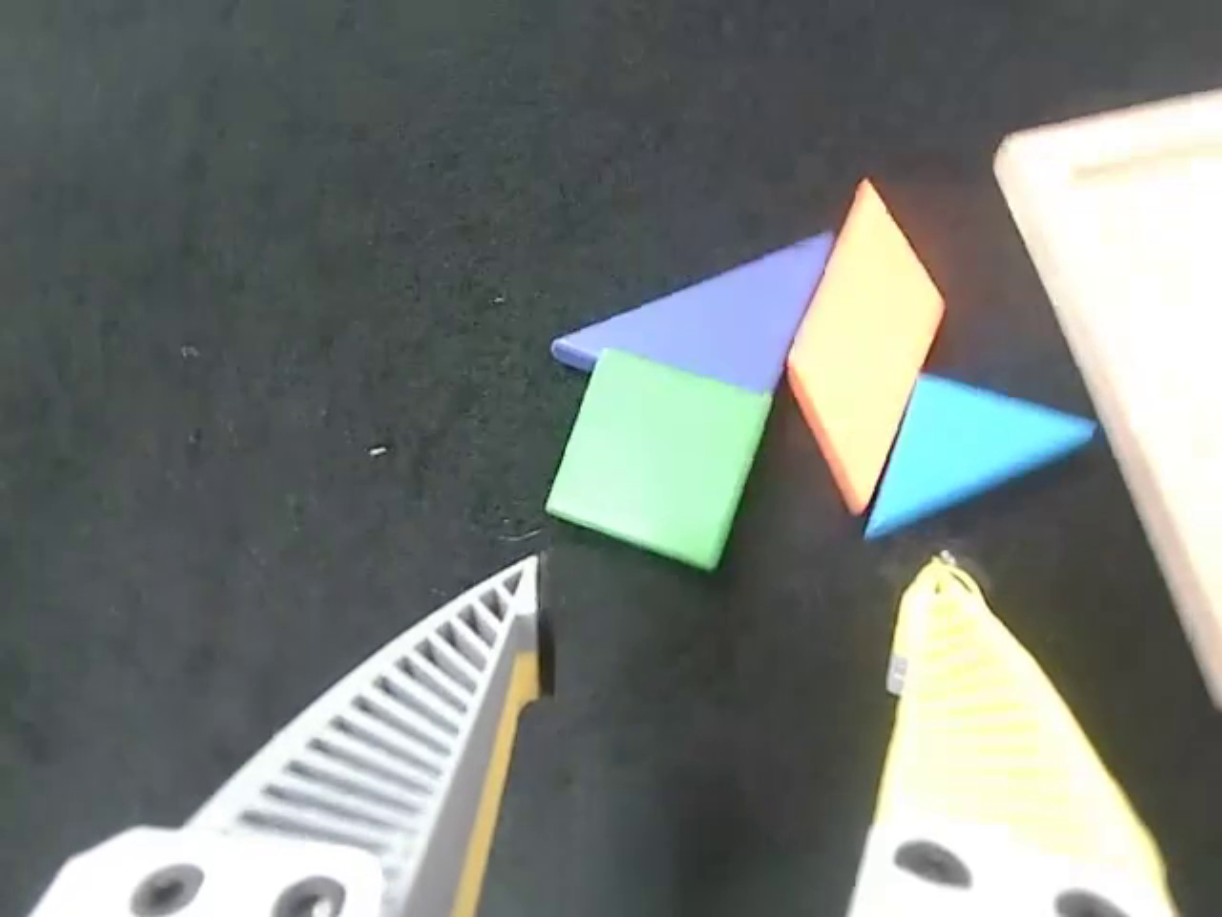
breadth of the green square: 3.4 cm.
